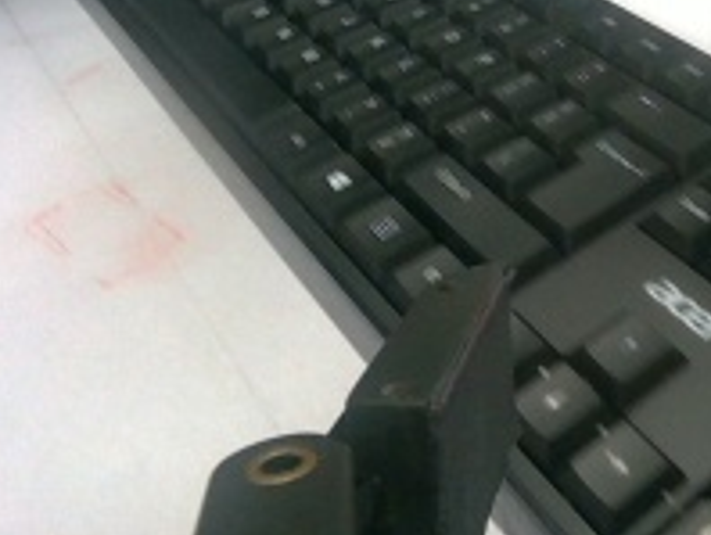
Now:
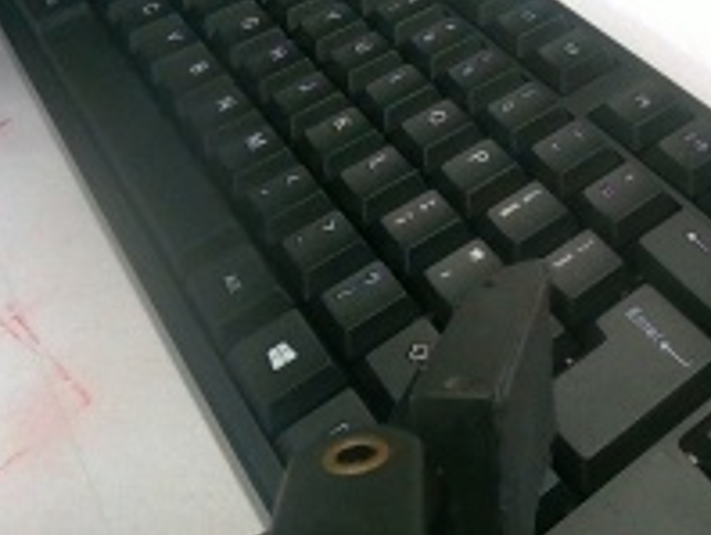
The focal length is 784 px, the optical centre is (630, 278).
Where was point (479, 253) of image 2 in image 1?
[486, 115]
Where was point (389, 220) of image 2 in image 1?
[417, 98]
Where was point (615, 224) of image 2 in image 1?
[590, 94]
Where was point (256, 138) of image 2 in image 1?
[310, 53]
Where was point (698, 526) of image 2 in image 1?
[652, 268]
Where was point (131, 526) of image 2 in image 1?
[221, 311]
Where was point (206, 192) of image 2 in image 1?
[273, 88]
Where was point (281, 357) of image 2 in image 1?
[339, 181]
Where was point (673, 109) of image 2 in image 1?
[633, 26]
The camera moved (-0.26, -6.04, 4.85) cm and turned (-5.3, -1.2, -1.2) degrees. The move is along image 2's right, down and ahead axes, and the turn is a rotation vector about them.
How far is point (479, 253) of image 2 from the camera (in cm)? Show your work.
In image 1: (486, 115)
Lens distortion: small
Corrected for the turn = (486, 115) rotated by (5.3, 1.2, 1.2) degrees = (504, 35)
Disparity in y = 35 - 253 = -218 px
Pixels from centre = 35 - 278 = -243 px
Depth = (focal length × move down - pixels from centre × move ahead) / disparity = (784 × (-6.04) - (-243) × 4.85) / (-218) = (-4735.36 - (-1178.55)) / (-218) = -3556.81 / (-218) = 16.3 cm
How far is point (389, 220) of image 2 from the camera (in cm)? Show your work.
In image 1: (417, 98)
Lens distortion: small
Corrected for the turn = (417, 98) rotated by (5.3, 1.2, 1.2) degrees = (434, 17)
Disparity in y = 17 - 220 = -203 px
Pixels from centre = 17 - 278 = -261 px
Depth = (focal length × move down - pixels from centre × move ahead) / disparity = (784 × (-6.04) - (-261) × 4.85) / (-203) = (-4735.36 - (-1265.85)) / (-203) = -3469.51 / (-203) = 17.1 cm
